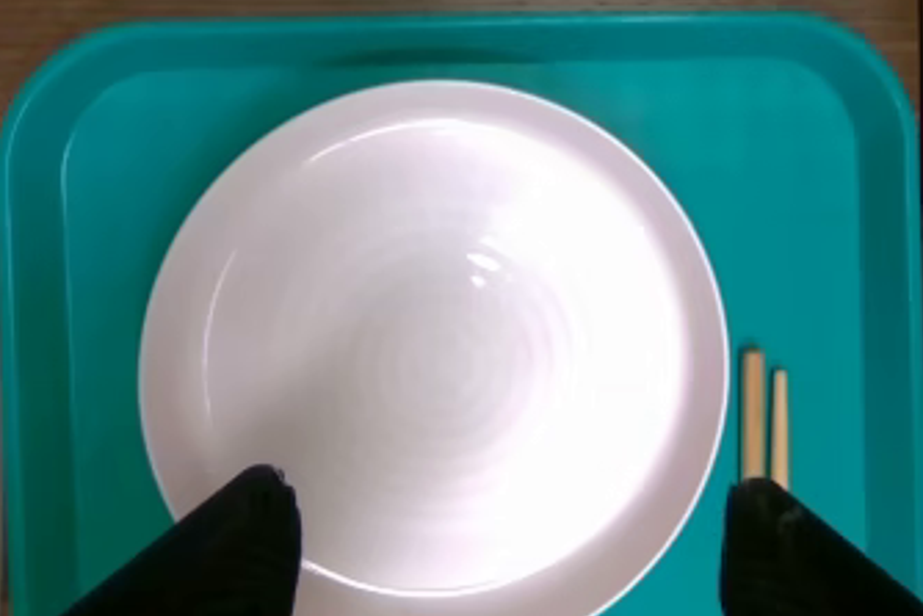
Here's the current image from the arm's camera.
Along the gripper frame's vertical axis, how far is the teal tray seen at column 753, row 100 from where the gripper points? Down 3.7 centimeters
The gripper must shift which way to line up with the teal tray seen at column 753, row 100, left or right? Right
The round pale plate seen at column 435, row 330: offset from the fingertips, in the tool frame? Left 2.6 centimeters; down 9.9 centimeters; forward 17.7 centimeters
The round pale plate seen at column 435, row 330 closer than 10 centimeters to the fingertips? No
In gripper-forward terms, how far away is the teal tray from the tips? About 22.7 centimeters
